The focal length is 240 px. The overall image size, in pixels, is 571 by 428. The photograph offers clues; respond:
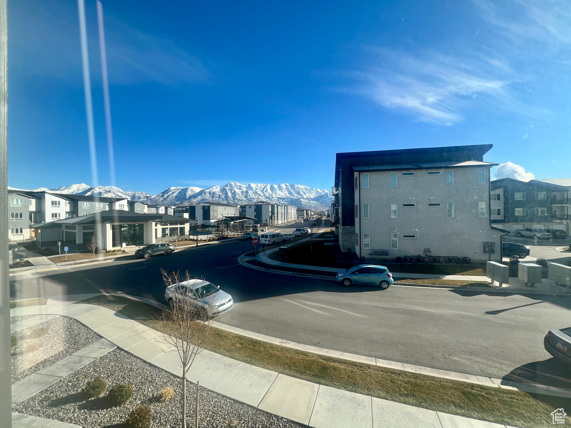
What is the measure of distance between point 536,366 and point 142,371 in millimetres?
11760

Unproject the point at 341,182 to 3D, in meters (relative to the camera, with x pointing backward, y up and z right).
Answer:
(-31.27, 4.16, 7.45)

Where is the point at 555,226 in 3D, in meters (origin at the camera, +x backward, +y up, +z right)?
(-42.00, -2.31, 48.12)

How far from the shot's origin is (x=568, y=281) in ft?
48.7

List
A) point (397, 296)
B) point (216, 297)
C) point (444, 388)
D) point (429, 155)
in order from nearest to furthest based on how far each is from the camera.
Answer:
1. point (444, 388)
2. point (216, 297)
3. point (397, 296)
4. point (429, 155)

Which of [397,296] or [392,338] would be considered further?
[397,296]

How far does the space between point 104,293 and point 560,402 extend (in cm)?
1976

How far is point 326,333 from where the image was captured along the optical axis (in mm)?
9445

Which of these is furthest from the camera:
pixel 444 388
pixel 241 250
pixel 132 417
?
pixel 241 250

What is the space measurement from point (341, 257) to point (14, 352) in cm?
2365

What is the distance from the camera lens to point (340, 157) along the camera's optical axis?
31844 mm

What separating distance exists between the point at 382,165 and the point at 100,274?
29501 millimetres

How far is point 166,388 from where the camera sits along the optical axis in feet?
19.2

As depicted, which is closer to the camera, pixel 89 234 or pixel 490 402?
pixel 490 402

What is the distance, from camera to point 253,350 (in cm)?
798

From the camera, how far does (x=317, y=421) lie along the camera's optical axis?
16.6ft

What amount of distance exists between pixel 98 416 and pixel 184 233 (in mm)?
44248

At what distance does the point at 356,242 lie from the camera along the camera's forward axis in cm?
2759

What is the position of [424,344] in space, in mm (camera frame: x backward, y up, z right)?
(-8469, -4704, 4994)

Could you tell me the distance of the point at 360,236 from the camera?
2462 centimetres

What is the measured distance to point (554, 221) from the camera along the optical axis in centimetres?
4175

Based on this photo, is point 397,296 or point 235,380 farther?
point 397,296

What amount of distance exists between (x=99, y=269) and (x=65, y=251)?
645 centimetres
